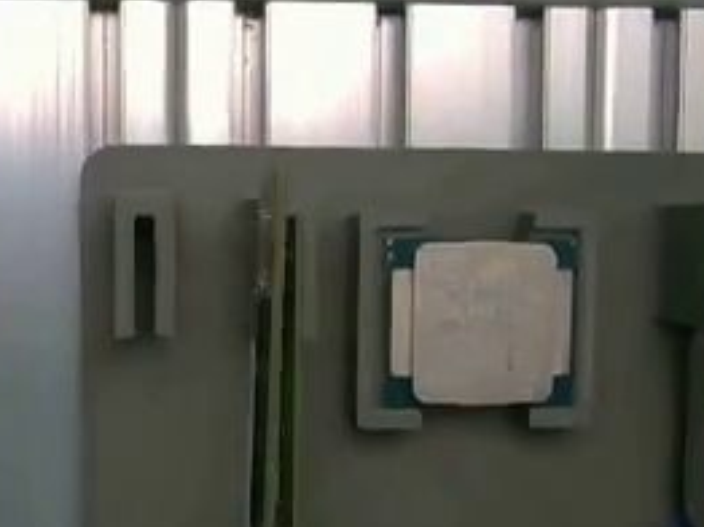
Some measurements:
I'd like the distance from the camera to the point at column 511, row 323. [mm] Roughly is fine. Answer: The depth at the point at column 511, row 323 is 283 mm.
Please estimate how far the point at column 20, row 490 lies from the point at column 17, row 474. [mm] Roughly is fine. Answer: The actual distance between the point at column 20, row 490 and the point at column 17, row 474 is close to 4 mm.
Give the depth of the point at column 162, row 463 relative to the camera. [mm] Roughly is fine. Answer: The point at column 162, row 463 is at a depth of 276 mm.
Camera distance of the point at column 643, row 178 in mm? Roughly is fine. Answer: The camera sees the point at column 643, row 178 at a depth of 307 mm.
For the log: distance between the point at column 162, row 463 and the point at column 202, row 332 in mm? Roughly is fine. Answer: The actual distance between the point at column 162, row 463 and the point at column 202, row 332 is close to 37 mm.
